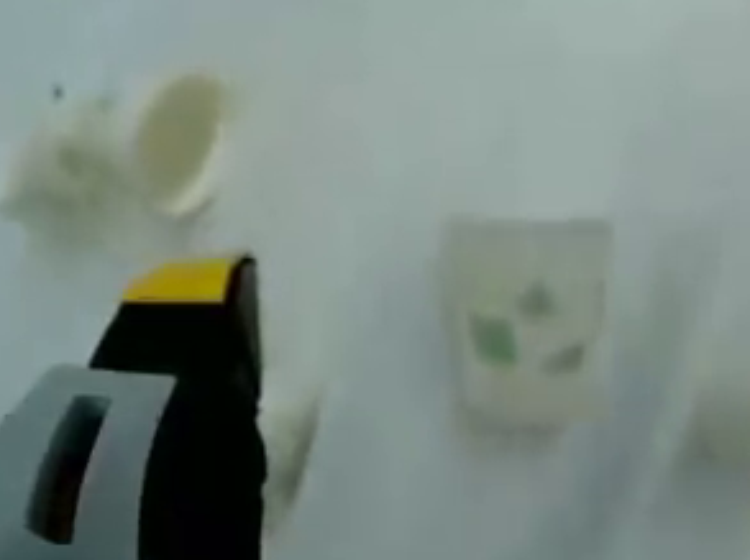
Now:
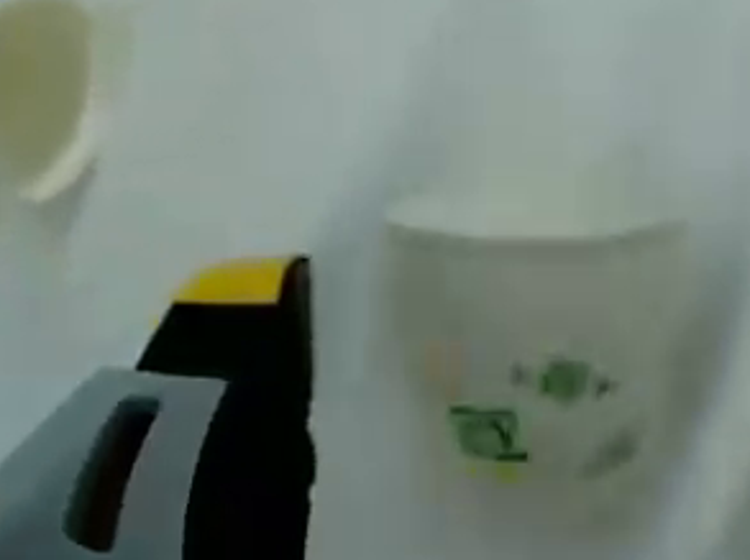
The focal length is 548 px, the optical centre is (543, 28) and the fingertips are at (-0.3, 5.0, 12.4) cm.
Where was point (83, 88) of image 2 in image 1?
[212, 138]
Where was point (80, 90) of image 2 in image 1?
[210, 140]
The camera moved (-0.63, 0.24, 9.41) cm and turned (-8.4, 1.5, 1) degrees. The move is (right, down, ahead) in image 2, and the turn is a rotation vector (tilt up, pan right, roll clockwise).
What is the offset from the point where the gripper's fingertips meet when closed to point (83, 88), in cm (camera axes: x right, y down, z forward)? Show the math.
Match in image 1: (212, 138)
Lens distortion: too large to triangulate
Depth by eye ≈ 15.2 cm
Right of the camera ≈ -17.5 cm
Down from the camera ≈ 2.3 cm
Offset = (right, down, depth) - fingertips = (-17.5, 2.3, 15.2) - (-0.3, 5.0, 12.4) = (-17.2, -2.7, 2.8) cm
Between the fingers? no
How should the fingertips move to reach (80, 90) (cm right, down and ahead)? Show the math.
Match in image 1: (210, 140)
Lens distortion: too large to triangulate
Depth by eye ≈ 15.1 cm
Right of the camera ≈ -17.6 cm
Down from the camera ≈ 2.4 cm
Offset = (right, down, depth) - fingertips = (-17.6, 2.4, 15.1) - (-0.3, 5.0, 12.4) = (-17.3, -2.6, 2.7) cm
Between the fingers? no
